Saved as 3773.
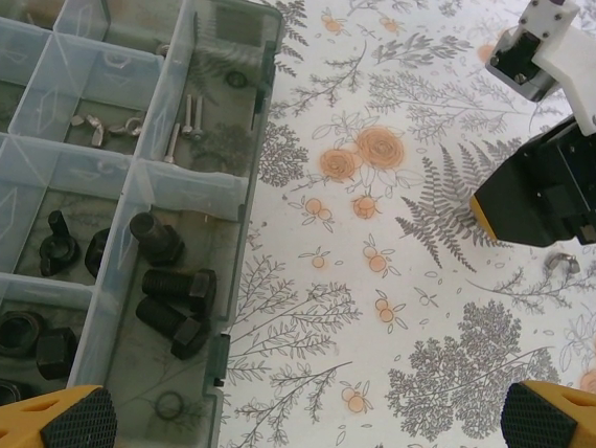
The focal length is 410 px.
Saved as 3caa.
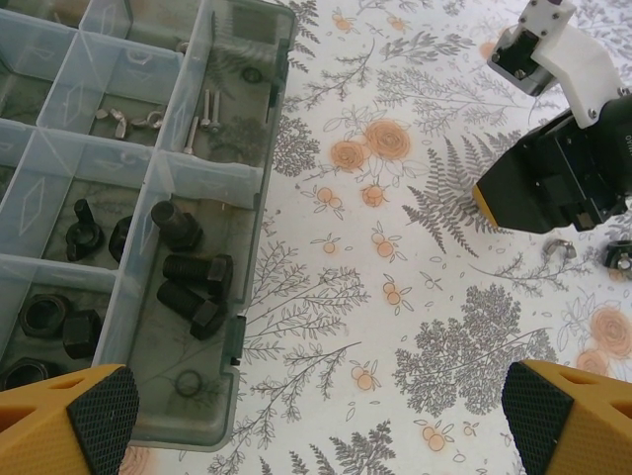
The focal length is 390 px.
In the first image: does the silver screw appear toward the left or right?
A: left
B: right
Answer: A
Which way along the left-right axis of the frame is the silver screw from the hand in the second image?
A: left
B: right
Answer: A
